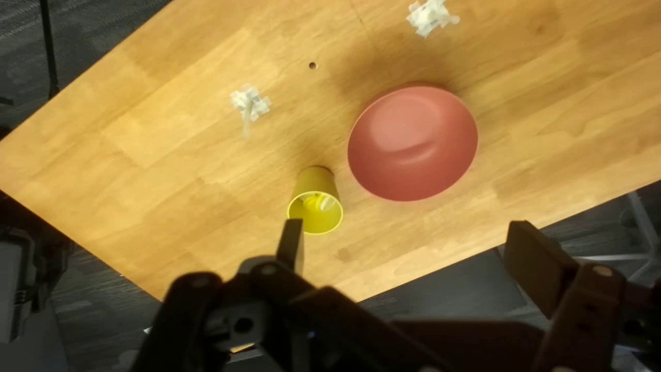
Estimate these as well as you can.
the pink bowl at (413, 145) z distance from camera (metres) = 0.548
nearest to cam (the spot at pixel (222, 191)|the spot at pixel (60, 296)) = spot at pixel (222, 191)
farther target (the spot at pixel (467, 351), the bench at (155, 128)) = bench at (155, 128)
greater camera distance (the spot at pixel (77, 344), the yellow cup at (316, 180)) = spot at pixel (77, 344)
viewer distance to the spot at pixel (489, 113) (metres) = 0.531
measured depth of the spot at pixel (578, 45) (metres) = 0.479
